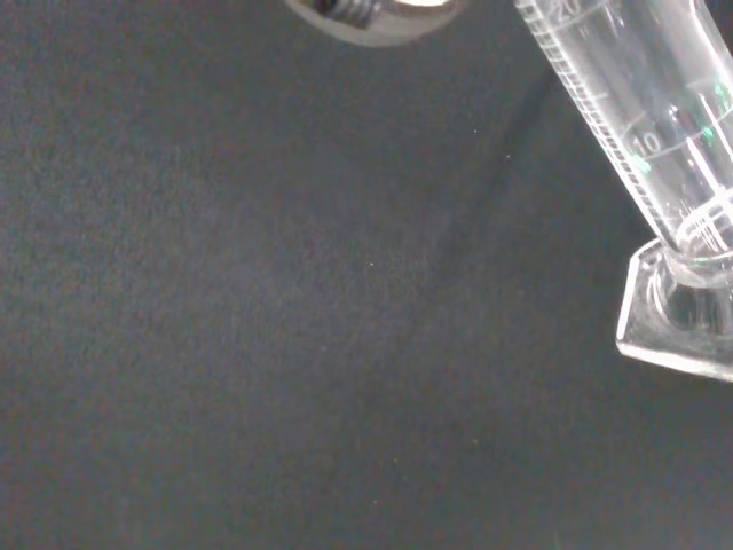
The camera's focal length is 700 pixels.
Operator: Would you say the spot at pixel [135, 262] lies more than 20 inches from where the camera is?
Robot: no
Operator: Would you say the spot at pixel [175, 410] lies more than 5 inches from where the camera is?
Robot: yes
Operator: Would you say the spot at pixel [171, 477] lies more than 20 inches from where the camera is?
Robot: no
